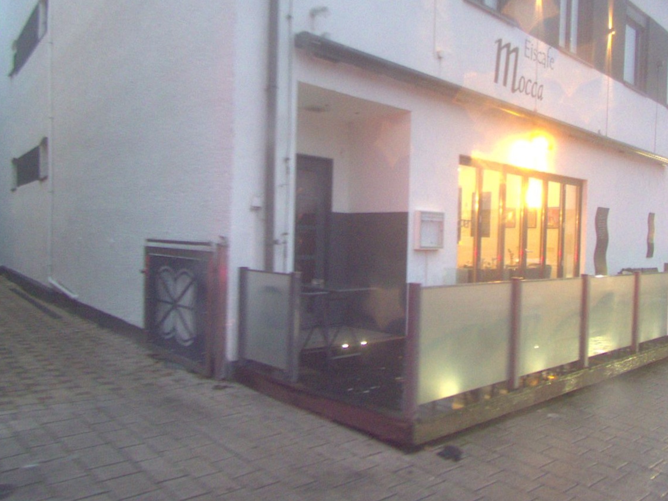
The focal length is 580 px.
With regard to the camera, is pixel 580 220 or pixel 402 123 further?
pixel 580 220

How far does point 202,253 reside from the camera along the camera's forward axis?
5906 mm

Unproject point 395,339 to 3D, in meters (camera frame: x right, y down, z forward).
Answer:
(0.80, 1.12, 7.67)

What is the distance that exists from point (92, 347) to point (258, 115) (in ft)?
12.1

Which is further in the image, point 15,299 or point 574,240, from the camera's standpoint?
point 15,299

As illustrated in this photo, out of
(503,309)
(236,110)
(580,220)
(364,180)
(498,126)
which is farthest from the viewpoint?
(580,220)

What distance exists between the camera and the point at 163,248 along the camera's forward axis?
6804 mm

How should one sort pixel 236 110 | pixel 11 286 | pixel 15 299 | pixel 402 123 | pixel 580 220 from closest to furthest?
pixel 236 110 < pixel 402 123 < pixel 580 220 < pixel 15 299 < pixel 11 286

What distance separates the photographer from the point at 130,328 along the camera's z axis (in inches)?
314

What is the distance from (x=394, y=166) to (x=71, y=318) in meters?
6.20

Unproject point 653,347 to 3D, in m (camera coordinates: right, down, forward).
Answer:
(3.80, 1.11, 7.08)

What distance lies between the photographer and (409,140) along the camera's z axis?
7.45m

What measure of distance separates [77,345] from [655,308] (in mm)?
7522

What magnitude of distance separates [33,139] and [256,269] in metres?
10.8

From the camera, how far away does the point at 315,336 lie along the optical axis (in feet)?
23.3

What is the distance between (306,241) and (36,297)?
7595 mm

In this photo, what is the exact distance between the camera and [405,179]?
7.49 m

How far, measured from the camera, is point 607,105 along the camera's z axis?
11610mm

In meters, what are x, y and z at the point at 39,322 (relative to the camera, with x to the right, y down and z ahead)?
(-4.74, 1.12, 9.27)

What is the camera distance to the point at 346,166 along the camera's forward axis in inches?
320

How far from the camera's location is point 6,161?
1779 cm

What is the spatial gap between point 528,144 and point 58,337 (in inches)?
301

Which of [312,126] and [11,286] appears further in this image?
[11,286]
